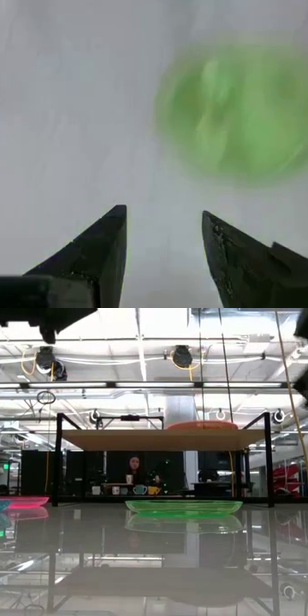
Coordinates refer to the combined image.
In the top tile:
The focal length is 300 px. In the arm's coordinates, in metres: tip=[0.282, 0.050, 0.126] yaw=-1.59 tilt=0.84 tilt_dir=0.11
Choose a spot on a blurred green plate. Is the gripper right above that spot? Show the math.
Blurred green plate: pixel (245, 115)
Where the gripper would land: (170, 267)
Gap right in the picture ≈ 0.077 m
Gap up in the picture ≈ 0.134 m
Picture right, in the arm's axes = (cos(yaw), sin(yaw)) = (cos(-1.59), sin(-1.59)) = (-0.019, -1.000)
Picture up, in the arm's axes = (-sin(yaw), cos(yaw)) = (1.000, -0.019)
Move = gap right × picture right + gap up × picture up = 0.077 × (-0.019, -1.000) + 0.134 × (1.000, -0.019) = (0.133, -0.080) m
Goal = tip + move = (0.282, 0.050) + (0.133, -0.080) = (0.415, -0.030) m
Distance to move = √(0.133² + (-0.080)²) = 0.155 m
Lined up (within 0.02 m)? 0.155 ≥ 0.02, so no
